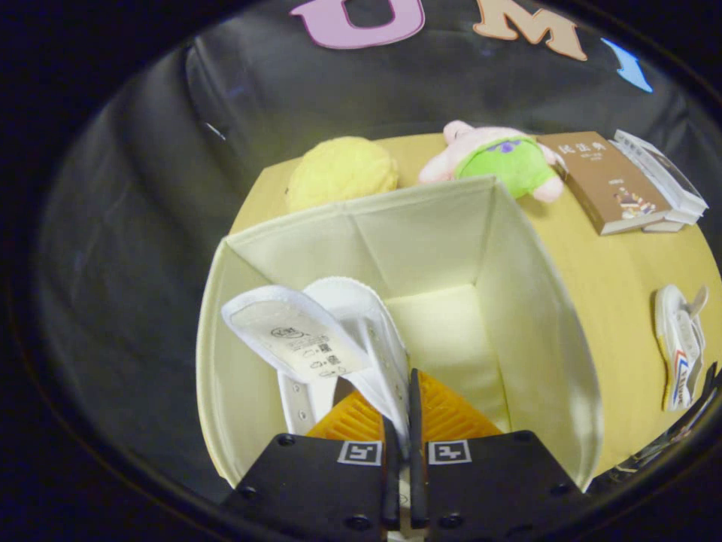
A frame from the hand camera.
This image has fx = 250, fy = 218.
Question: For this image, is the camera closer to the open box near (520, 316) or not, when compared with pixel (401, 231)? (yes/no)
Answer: yes

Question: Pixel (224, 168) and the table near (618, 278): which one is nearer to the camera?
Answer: the table near (618, 278)

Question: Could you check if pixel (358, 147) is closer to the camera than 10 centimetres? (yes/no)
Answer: no

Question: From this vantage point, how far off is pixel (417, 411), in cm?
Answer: 9.2 centimetres

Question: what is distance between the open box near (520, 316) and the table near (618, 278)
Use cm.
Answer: 25.6 centimetres

